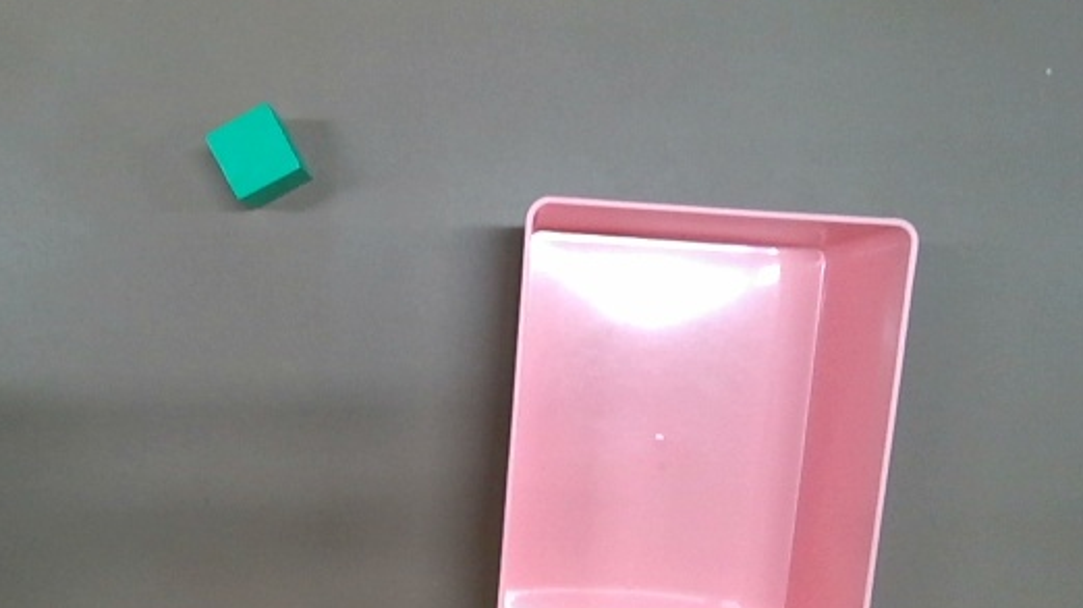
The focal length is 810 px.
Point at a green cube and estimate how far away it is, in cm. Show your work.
Pixel: (262, 167)
Opposite edges: (237, 119), (278, 195)
Size in pixels = √((278 − 237)² + (195 − 119)²) = 86 px
True size ≈ 5.6 cm
Depth = focal length × true size / size in pixels = 810 × 5.6 / 86 = 52.7 cm
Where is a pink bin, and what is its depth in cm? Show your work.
Pixel: (710, 360)
Opposite edges: (510, 442), (887, 469)
Size in pixels = √((887 − 510)² + (469 − 442)²) = 378 px
True size ≈ 25.1 cm
Depth = focal length × true size / size in pixels = 810 × 25.1 / 378 = 53.8 cm
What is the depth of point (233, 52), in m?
0.57
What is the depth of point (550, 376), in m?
0.60
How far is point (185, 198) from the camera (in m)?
0.59
